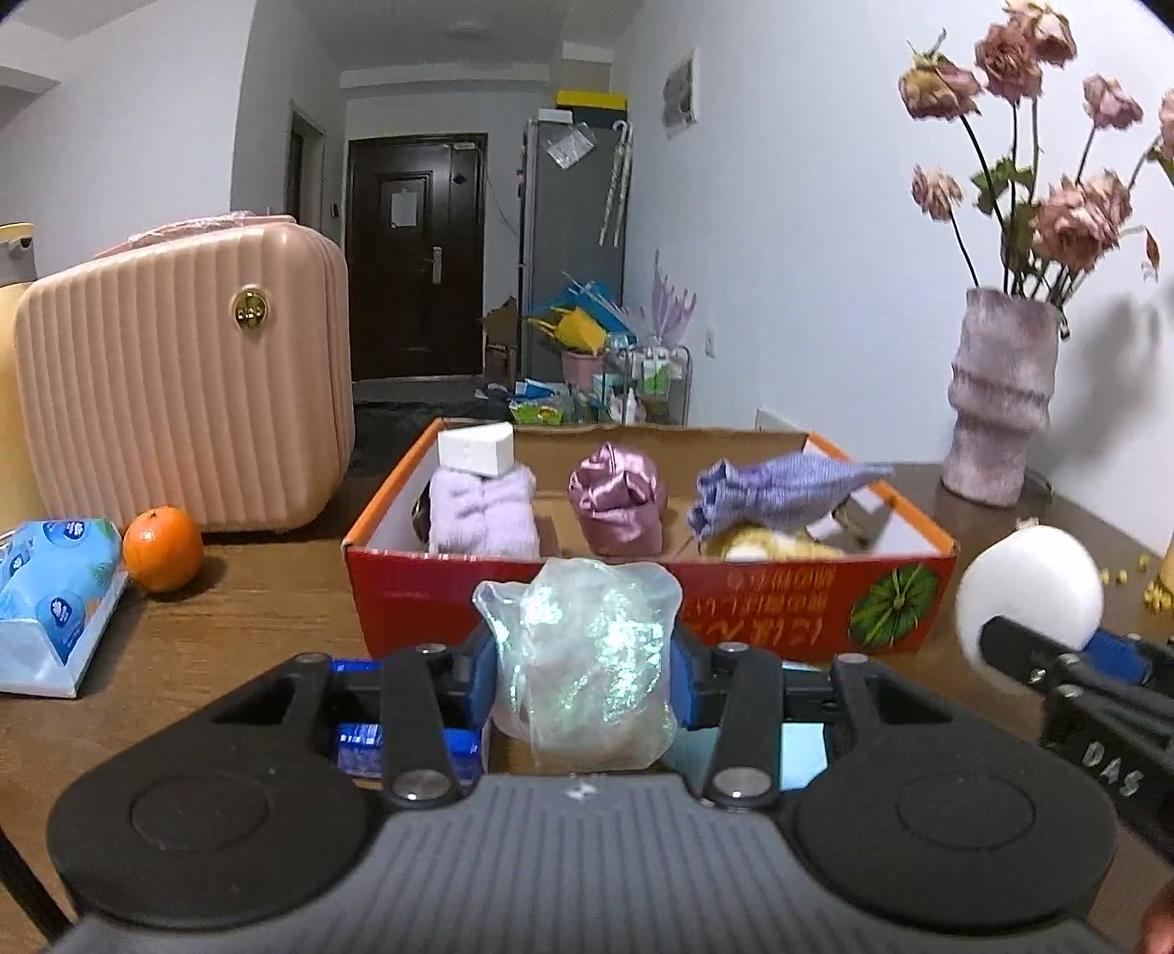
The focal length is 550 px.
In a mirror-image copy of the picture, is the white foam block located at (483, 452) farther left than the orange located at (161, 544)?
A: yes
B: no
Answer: A: yes
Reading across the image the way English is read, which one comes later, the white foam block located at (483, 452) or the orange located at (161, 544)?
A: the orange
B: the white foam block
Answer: B: the white foam block
